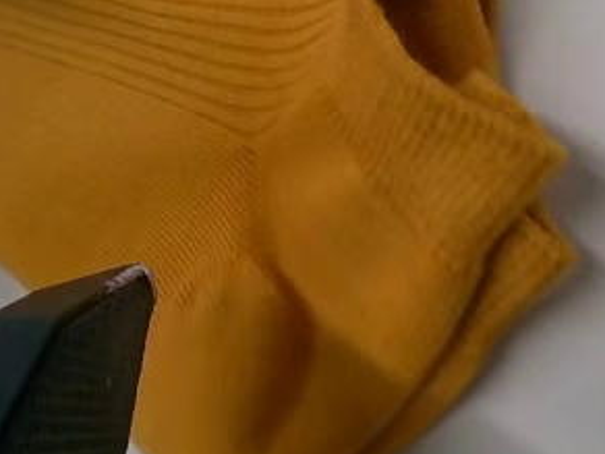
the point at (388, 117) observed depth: 105 mm
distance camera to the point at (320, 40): 131 mm
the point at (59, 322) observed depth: 77 mm
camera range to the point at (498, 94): 102 mm
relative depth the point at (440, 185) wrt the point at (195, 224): -34 mm
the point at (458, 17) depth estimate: 118 mm
